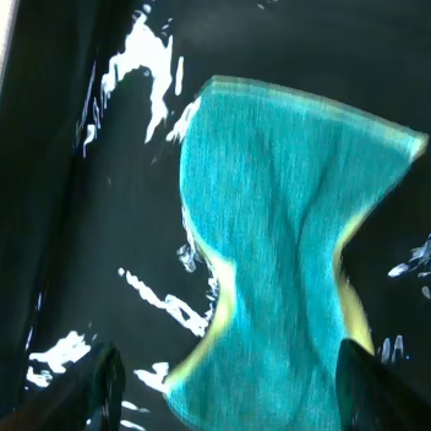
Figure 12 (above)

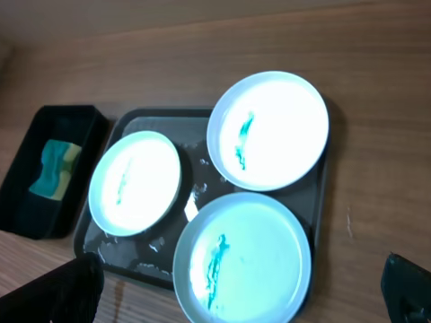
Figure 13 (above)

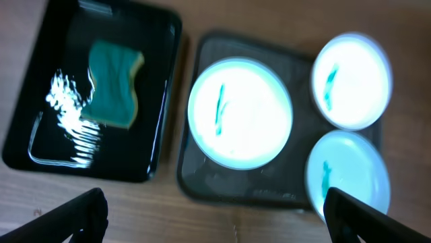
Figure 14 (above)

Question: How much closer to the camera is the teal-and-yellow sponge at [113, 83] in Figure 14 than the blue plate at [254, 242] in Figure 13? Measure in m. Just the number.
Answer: 0.083

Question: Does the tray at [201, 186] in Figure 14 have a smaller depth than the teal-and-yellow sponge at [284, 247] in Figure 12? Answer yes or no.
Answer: no

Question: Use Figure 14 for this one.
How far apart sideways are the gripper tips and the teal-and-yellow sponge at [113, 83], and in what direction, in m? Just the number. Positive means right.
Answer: -0.146

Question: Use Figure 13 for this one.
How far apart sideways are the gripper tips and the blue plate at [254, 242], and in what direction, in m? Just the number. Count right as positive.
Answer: 0.015

